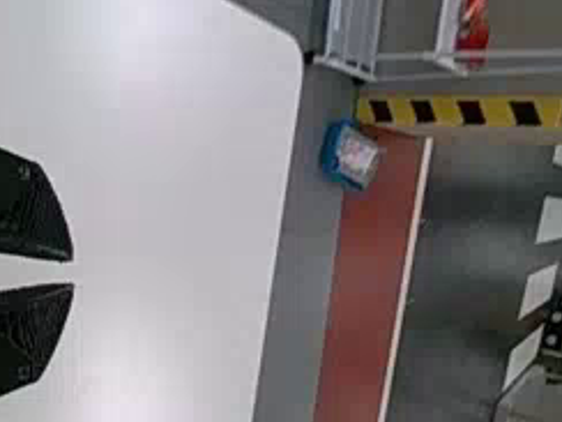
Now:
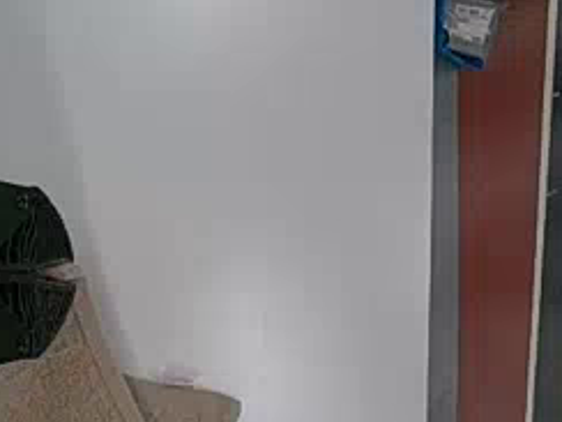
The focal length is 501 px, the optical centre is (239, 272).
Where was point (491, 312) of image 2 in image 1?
[346, 398]
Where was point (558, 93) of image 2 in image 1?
[424, 220]
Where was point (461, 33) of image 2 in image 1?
[349, 162]
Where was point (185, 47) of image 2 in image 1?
[95, 242]
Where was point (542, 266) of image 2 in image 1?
[394, 362]
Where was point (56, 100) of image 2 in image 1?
[0, 276]
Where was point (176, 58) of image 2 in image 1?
[87, 249]
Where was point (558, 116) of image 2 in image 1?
[422, 238]
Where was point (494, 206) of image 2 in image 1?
[359, 306]
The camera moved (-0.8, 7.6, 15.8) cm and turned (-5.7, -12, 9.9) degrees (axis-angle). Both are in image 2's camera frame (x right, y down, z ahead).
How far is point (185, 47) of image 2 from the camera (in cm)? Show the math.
In image 1: (95, 242)
Lens distortion: small
Without the rotation = (95, 242) rotated by (5.7, 12, -9.9) degrees = (195, 209)
Parallax in y = 209 − 47 = 162 px
Pixels from centre = 209 − 272 = -63 px
Depth = (focal length × move down − pixels from centre × move ahead) / parallax = (501 × 7.6 − (-63) × 15.8) / 162 = (3807.6 − (-995.4)) / 162 = 4803 / 162 = 29.6 cm
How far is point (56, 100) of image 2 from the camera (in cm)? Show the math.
In image 1: (0, 276)
Lens distortion: small
Without the rotation = (0, 276) rotated by (5.7, 12, -9.9) degrees = (118, 257)
Parallax in y = 257 − 100 = 157 px
Pixels from centre = 257 − 272 = -15 px
Depth = (focal length × move down − pixels from centre × move ahead) / parallax = (501 × 7.6 − (-15) × 15.8) / 157 = (3807.6 − (-237)) / 157 = 4044.6 / 157 = 25.8 cm
